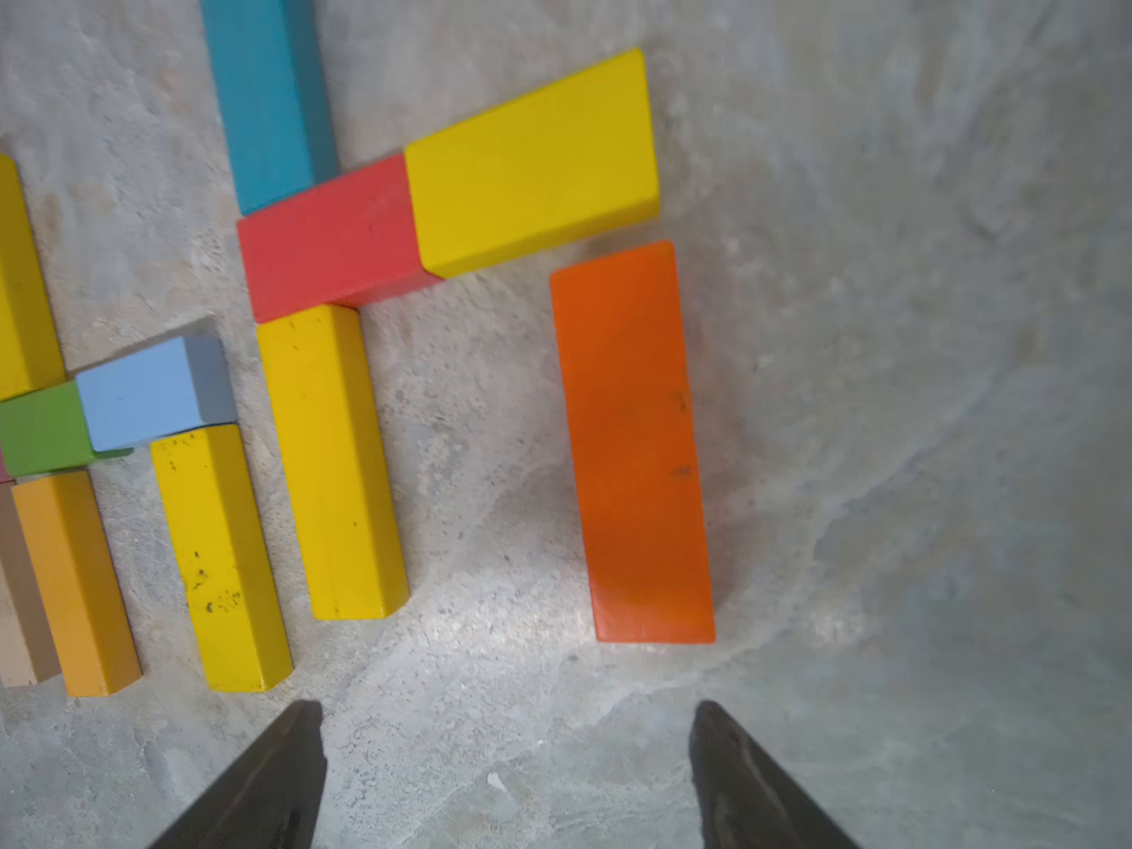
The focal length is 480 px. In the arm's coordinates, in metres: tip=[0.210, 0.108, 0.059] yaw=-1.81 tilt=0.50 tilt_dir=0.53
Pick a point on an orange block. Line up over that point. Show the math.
Orange block: at (633, 441)
Going straight down, the gripper lands at: (565, 611)
Offset right in the picture ≈ 0.021 m
Offset up in the picture ≈ 0.050 m
Picture right, in the arm's axes = (cos(yaw), sin(yaw)) = (cos(-1.81), sin(-1.81)) = (-0.237, -0.972)
Picture up, in the arm's axes = (-sin(yaw), cos(yaw)) = (0.972, -0.237)
Move = offset right · picture right + offset up · picture up = 0.021 · (-0.237, -0.972) + 0.050 · (0.972, -0.237) = (0.044, -0.032) m
Goal = tip + move = (0.210, 0.108) + (0.044, -0.032) = (0.254, 0.076) m
Length of the move = √(0.044² + (-0.032)²) = 0.054 m
Lined up already (within 0.02 m)? 0.054 ≥ 0.02, so no
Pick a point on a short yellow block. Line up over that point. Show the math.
Short yellow block: at (533, 162)
Going straight down, the gripper lands at: (565, 611)
Offset right in the picture ≈ -0.006 m
Offset up in the picture ≈ 0.113 m
Picture right, in the arm's axes = (cos(yaw), sin(yaw)) = (cos(-1.81), sin(-1.81)) = (-0.237, -0.972)
Picture up, in the arm's axes = (-sin(yaw), cos(yaw)) = (0.972, -0.237)
Move = offset right · picture right + offset up · picture up = -0.006 · (-0.237, -0.972) + 0.113 · (0.972, -0.237) = (0.111, -0.021) m
Goal = tip + move = (0.210, 0.108) + (0.111, -0.021) = (0.321, 0.087) m
Length of the move = √(0.111² + (-0.021)²) = 0.113 m
Lined up already (within 0.02 m)? 0.113 ≥ 0.02, so no
